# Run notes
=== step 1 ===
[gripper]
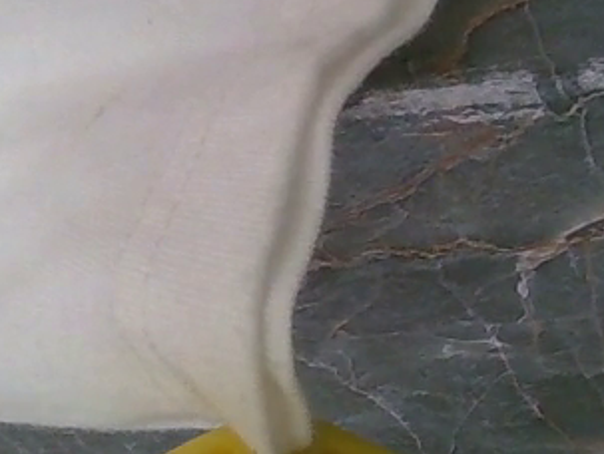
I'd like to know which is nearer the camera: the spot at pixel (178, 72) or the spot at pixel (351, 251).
The spot at pixel (178, 72).
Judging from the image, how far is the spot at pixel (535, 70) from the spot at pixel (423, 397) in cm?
About 7.5cm.
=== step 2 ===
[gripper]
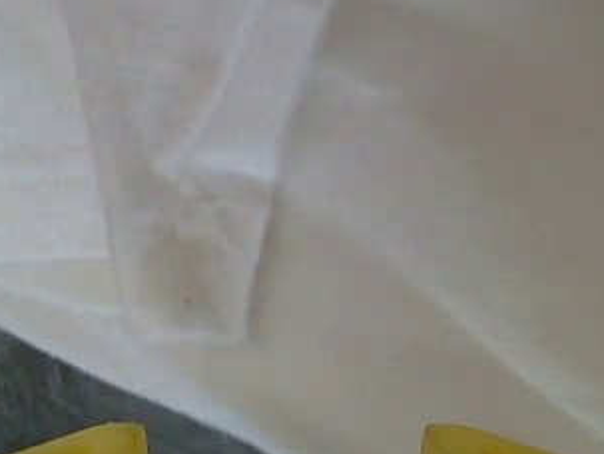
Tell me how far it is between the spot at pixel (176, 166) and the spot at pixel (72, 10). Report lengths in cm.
About 3.3cm.
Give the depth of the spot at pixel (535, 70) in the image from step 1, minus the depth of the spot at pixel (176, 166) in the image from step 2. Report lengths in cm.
-2.1cm.
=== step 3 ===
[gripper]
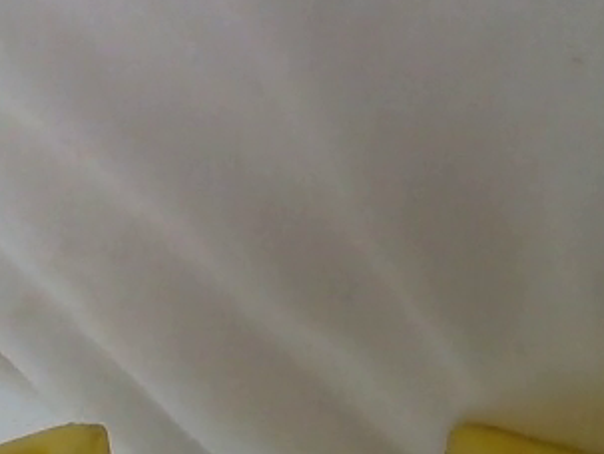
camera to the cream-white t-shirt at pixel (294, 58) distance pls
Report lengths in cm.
About 7.9cm.
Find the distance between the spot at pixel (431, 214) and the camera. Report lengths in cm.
About 8.0cm.
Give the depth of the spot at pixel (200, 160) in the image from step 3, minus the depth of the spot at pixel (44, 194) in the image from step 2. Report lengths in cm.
-5.8cm.
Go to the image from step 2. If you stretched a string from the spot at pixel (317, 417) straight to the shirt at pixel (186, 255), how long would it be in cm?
About 3.8cm.
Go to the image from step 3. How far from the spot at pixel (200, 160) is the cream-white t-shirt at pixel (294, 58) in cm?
About 2.4cm.
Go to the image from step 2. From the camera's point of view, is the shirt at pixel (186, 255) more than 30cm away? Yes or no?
No.
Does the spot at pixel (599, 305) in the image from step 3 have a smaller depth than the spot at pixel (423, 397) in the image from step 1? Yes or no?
Yes.
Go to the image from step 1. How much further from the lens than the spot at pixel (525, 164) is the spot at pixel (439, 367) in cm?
About 3.0cm.
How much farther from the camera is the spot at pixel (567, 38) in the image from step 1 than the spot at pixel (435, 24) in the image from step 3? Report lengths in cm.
4.4cm.
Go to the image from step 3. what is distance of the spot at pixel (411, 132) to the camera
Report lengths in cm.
About 7.6cm.
